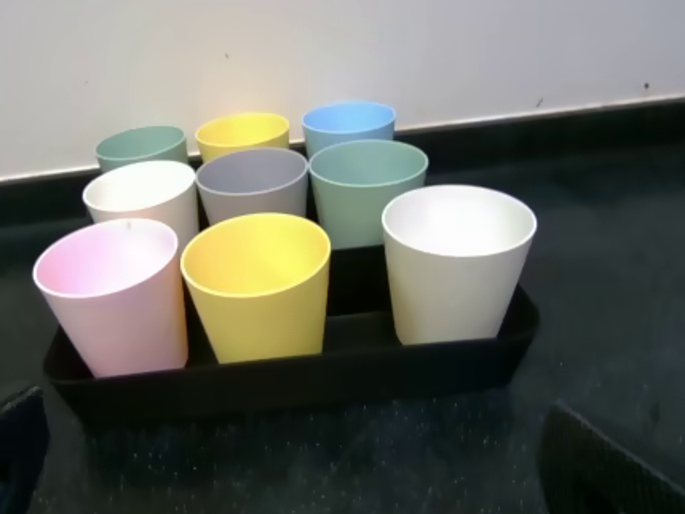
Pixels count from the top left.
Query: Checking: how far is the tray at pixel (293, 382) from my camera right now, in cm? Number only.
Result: 27.5
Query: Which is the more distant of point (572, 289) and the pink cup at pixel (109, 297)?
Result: point (572, 289)
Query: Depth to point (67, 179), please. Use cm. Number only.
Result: 45.5
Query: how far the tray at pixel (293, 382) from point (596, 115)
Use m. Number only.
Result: 0.423
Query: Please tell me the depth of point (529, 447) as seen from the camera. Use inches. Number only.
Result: 10.6
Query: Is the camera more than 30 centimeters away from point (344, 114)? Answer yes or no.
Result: Yes.
